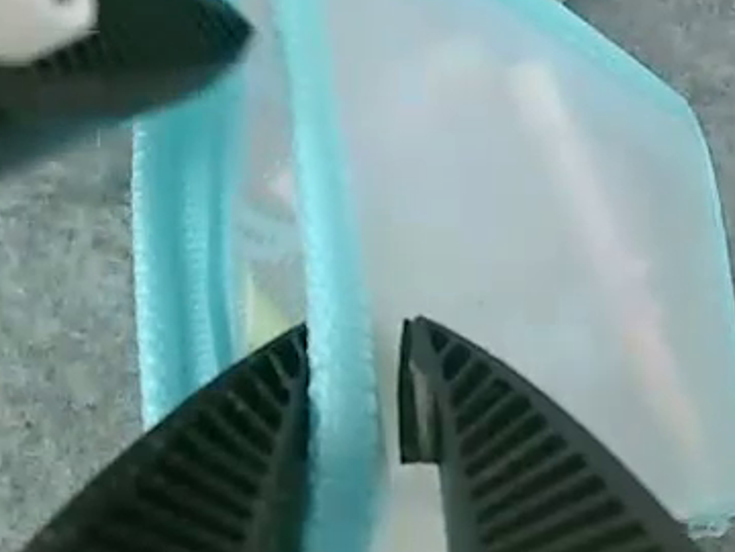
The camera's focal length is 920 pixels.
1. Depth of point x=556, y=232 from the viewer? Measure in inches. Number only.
8.2
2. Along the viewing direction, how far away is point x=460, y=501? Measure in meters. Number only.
0.098
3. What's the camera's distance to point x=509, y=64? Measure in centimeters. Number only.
19.8
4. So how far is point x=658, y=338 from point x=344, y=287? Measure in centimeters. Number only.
13.9
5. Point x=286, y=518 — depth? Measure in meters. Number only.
0.105
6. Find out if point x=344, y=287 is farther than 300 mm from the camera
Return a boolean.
false
